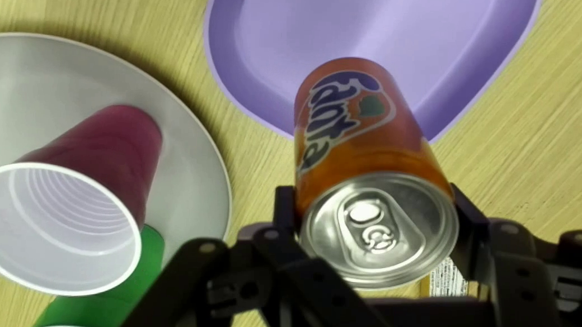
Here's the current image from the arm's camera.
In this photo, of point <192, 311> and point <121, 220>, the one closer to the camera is point <192, 311>.
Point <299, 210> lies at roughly 14.1 cm from the camera.
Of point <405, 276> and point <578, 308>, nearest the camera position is point <578, 308>.
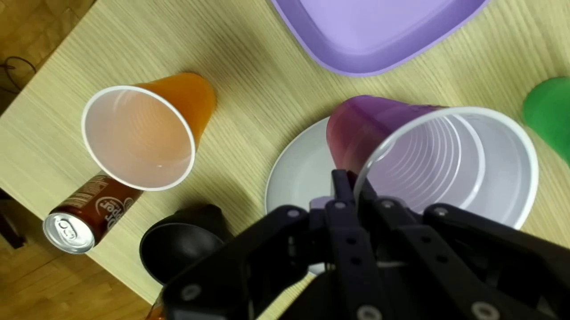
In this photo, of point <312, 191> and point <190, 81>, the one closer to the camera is point <190, 81>.
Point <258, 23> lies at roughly 32.2 cm from the camera.
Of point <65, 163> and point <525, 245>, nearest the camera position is point <525, 245>.
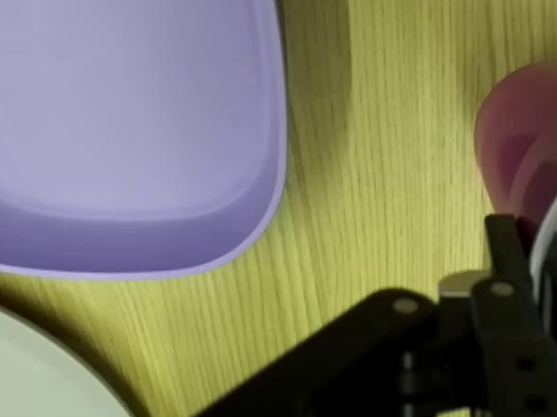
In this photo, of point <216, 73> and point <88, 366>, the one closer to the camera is point <216, 73>.
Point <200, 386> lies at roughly 37.5 cm from the camera.
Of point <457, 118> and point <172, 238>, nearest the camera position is point <457, 118>.
